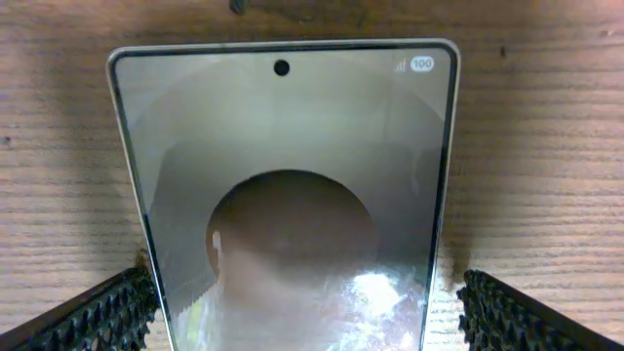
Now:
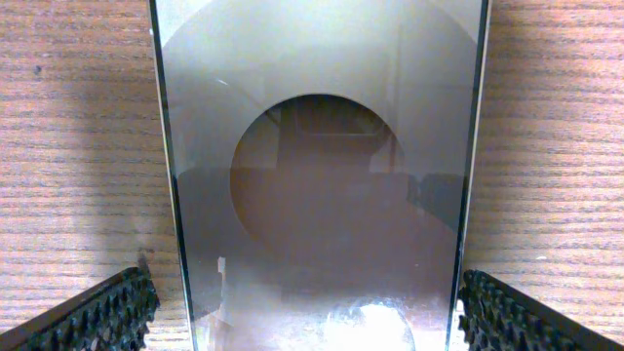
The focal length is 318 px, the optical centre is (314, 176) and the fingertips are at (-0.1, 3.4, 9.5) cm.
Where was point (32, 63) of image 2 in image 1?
[1, 134]
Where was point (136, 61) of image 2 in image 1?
[106, 131]
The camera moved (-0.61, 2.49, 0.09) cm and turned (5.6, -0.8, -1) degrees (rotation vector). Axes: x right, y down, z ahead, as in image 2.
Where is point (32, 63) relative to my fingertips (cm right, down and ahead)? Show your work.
Same point in image 1: (1, 134)
Lens distortion: small
Corrected for the turn = (1, 134) rotated by (-5.6, 0.8, 1) degrees = (13, 160)
Parallax in y = 160 − 63 = 97 px
Pixels from centre = 160 − 176 = -16 px
Depth = (focal length × move down − pixels from centre × move ahead) ÷ parallax = (318 × 2.49 − (-16) × 0.09) ÷ 97 = (791.82 − (-1.44)) ÷ 97 = 793.26 ÷ 97 = 8.2 cm
Right of the camera = (x − centre x) × depth ÷ focal length = (32 − 314) × 8.2 ÷ 318 = -7.3 cm
Down from the camera = (y − centre y) × depth ÷ focal length = (63 − 176) × 8.2 ÷ 318 = -2.9 cm
Offset = (right, down, depth) − fingertips = (-7.3, -2.9, 8.2) − (-0.1, 3.4, 9.5) = (-7.2, -6.3, -1.3) cm
Would the fingertips close on that exact spot? no
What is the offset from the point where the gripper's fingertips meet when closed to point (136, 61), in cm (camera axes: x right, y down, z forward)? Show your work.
Same point in image 1: (106, 131)
Lens distortion: small
Corrected for the turn = (106, 131) rotated by (-5.6, 0.8, 1) degrees = (115, 159)
Parallax in y = 159 − 61 = 98 px
Pixels from centre = 159 − 176 = -17 px
Depth = (focal length × move down − pixels from centre × move ahead) ÷ parallax = (318 × 2.49 − (-17) × 0.09) ÷ 98 = (791.82 − (-1.53)) ÷ 98 = 793.35 ÷ 98 = 8.1 cm
Right of the camera = (x − centre x) × depth ÷ focal length = (136 − 314) × 8.1 ÷ 318 = -4.5 cm
Down from the camera = (y − centre y) × depth ÷ focal length = (61 − 176) × 8.1 ÷ 318 = -2.9 cm
Offset = (right, down, depth) − fingertips = (-4.5, -2.9, 8.1) − (-0.1, 3.4, 9.5) = (-4.4, -6.3, -1.4) cm
Would the fingertips close on that exact spot? no
